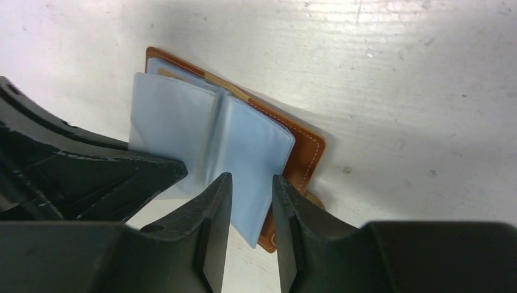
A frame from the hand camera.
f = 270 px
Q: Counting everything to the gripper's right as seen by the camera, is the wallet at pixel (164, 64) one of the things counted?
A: No.
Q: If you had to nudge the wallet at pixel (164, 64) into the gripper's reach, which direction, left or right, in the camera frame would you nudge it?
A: Right.
